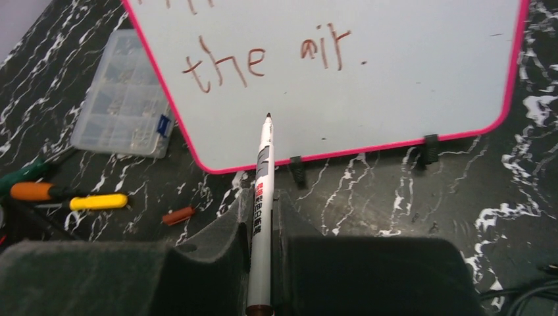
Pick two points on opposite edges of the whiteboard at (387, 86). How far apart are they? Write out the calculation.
Real size ~ 35.1 cm
Edges: (163, 86), (512, 86)
Size in pixels = 512 - 163 = 349 px
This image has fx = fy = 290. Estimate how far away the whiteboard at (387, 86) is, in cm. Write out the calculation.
Depth = focal length * real size / size in pixels = 290 * 35.1 / 349 = 29.2 cm
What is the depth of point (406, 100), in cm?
29.0
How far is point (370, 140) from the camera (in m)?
0.319
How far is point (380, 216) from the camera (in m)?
0.327
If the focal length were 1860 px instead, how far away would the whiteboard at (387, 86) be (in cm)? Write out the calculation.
Depth = focal length * real size / size in pixels = 1860 * 35.1 / 349 = 187.1 cm
